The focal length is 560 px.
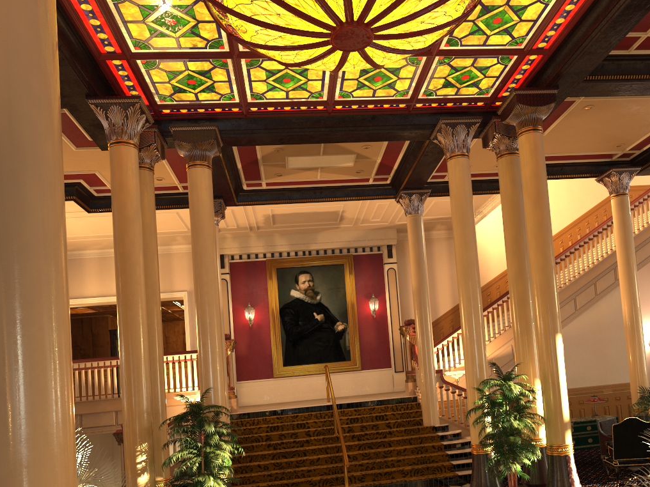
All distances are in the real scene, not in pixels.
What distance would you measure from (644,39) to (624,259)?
197 inches

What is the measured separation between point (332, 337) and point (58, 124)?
540 inches

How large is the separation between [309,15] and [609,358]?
11.0m

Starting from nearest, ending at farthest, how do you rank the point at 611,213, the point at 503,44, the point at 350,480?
the point at 503,44
the point at 350,480
the point at 611,213

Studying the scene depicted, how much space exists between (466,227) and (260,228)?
316 inches

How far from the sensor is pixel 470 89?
862cm

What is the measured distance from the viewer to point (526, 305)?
27.3 feet

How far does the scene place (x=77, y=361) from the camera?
12.1m

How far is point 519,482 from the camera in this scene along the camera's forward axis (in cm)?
886

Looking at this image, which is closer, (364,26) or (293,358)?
(364,26)

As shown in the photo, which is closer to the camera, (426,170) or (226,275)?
(426,170)

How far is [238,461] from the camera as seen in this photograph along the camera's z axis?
33.4 ft

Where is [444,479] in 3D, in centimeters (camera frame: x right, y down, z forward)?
(216, 415, 920)

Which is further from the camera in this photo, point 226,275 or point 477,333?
point 226,275

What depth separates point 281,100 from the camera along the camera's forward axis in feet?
28.2

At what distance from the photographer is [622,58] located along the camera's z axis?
7.96 metres

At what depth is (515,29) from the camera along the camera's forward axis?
7254mm

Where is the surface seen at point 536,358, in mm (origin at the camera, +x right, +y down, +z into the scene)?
(3255, 1737, 8141)

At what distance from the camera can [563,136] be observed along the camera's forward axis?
1055 cm

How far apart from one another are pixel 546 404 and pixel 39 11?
275 inches

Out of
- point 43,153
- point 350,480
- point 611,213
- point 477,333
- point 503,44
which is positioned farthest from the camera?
point 611,213

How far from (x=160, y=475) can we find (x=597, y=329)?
10.5 metres

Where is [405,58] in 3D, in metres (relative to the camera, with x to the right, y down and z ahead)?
(1.04, -2.38, 7.74)
